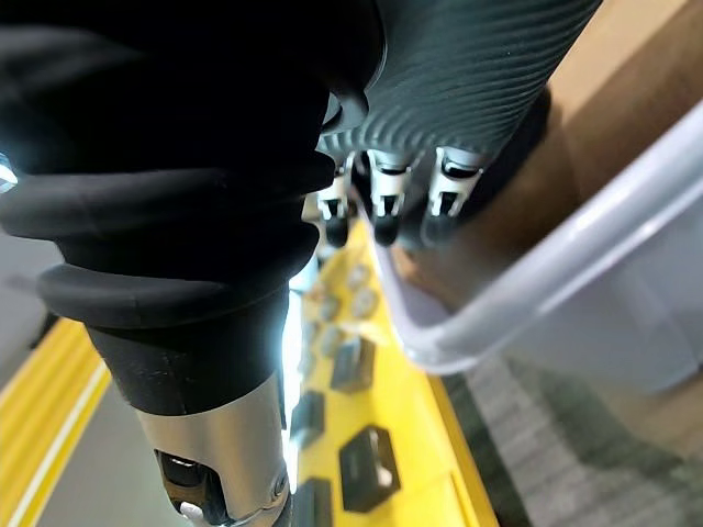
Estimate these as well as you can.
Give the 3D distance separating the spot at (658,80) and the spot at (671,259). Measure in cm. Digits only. 12.9
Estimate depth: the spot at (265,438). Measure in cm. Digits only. 9.1
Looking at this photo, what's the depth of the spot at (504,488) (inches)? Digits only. 23.3
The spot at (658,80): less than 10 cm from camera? No.
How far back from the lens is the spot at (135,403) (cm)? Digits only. 7.3
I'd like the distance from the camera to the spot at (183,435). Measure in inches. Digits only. 3.0
